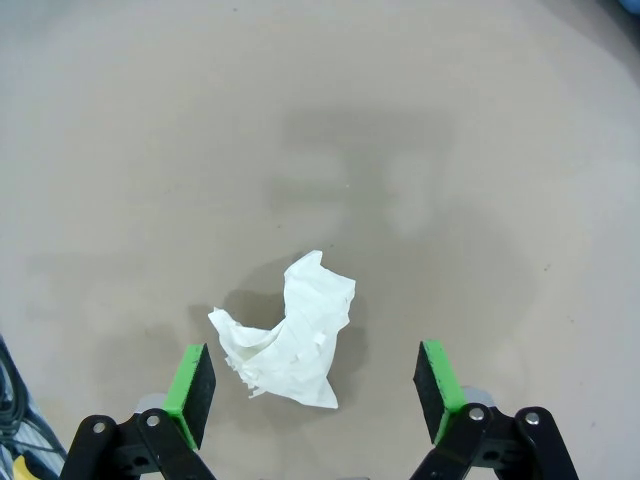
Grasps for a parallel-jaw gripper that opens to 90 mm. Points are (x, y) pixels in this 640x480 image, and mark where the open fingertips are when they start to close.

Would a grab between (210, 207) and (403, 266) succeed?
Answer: No

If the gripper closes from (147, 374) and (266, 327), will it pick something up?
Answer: No

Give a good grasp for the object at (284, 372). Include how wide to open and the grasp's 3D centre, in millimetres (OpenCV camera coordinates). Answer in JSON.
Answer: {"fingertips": [[197, 309], [371, 330]], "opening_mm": 80, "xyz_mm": [-18, 32, 158]}

